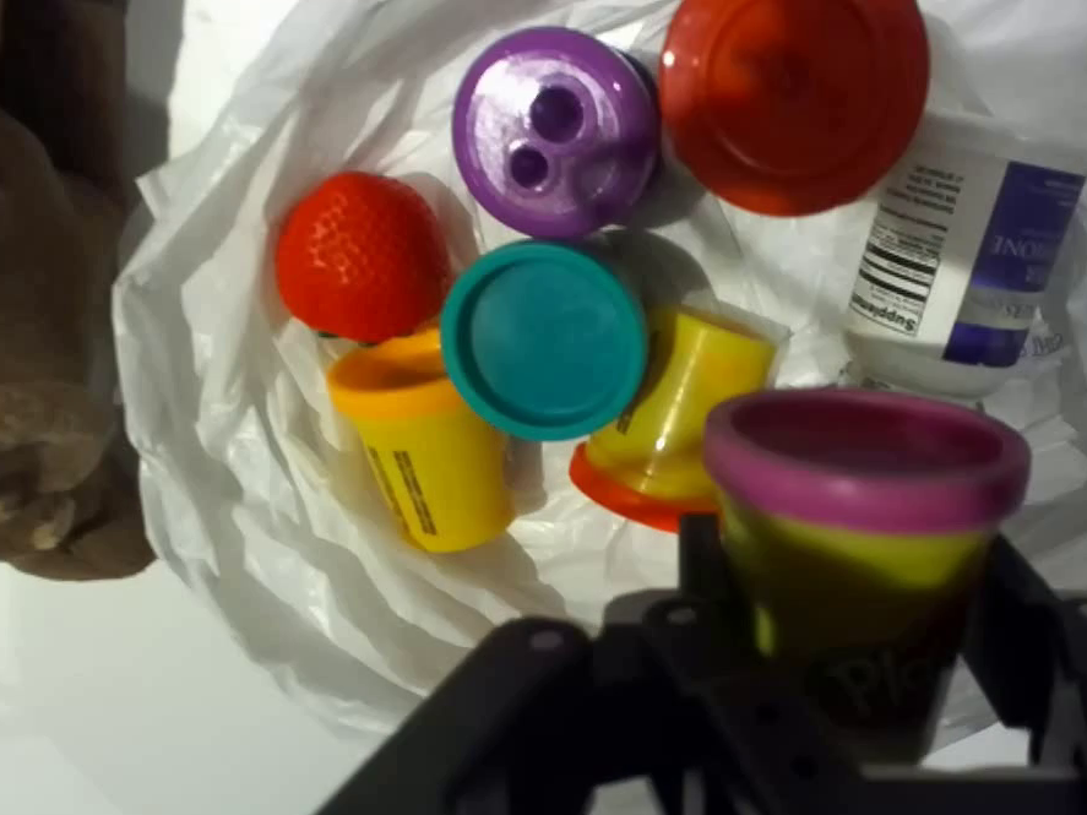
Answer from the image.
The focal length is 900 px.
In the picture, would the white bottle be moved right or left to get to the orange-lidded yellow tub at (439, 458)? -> left
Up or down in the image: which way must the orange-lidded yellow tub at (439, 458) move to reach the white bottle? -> up
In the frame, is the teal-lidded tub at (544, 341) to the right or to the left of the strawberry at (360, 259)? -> right
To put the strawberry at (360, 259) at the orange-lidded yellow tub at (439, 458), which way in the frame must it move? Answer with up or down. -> down
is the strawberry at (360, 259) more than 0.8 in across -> yep
